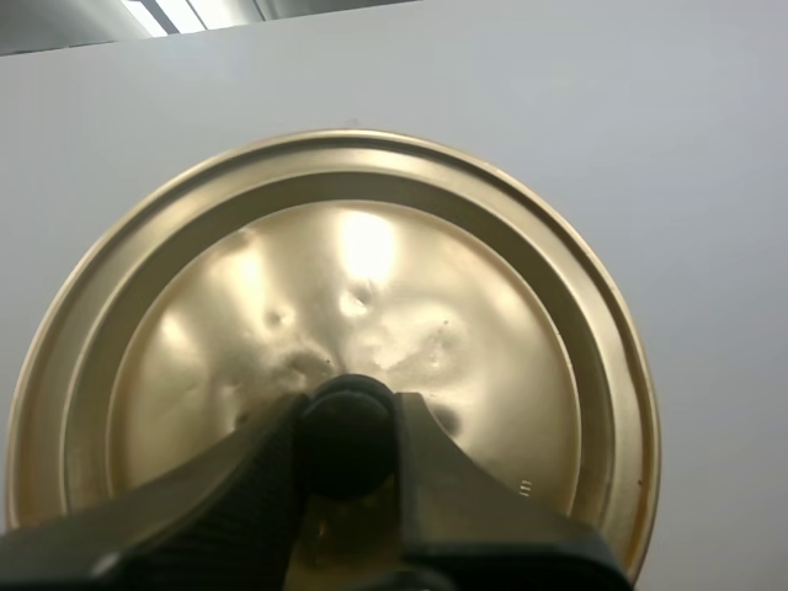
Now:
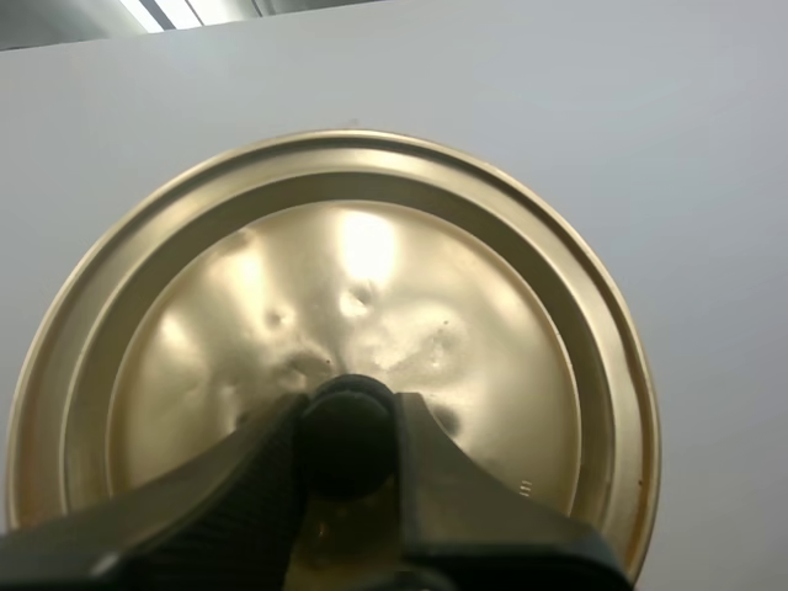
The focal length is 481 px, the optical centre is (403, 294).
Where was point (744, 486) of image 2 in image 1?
[748, 486]
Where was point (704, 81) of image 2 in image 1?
[705, 81]
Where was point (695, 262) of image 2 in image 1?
[697, 262]
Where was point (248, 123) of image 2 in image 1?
[249, 126]
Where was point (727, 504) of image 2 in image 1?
[731, 504]
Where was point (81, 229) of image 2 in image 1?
[85, 232]
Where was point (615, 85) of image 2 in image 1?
[615, 85]
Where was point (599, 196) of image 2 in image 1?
[600, 196]
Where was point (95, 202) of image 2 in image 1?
[98, 205]
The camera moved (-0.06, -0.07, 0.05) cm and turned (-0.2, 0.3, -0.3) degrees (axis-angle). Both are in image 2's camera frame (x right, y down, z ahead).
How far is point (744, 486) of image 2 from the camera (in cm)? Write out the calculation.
Same point in image 1: (748, 486)
Lens distortion: small
Corrected for the turn = (748, 486) rotated by (0.2, -0.3, 0.3) degrees = (743, 485)
Shift in x = 743 − 744 = -1 px, too small to triangulate
Depth ≈ 24.2 cm
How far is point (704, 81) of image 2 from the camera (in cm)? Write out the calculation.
Same point in image 1: (705, 81)
Lens distortion: small
Corrected for the turn = (705, 81) rotated by (0.2, -0.3, 0.3) degrees = (703, 81)
Shift in x = 703 − 704 = -1 px, too small to triangulate
Depth ≈ 31.2 cm
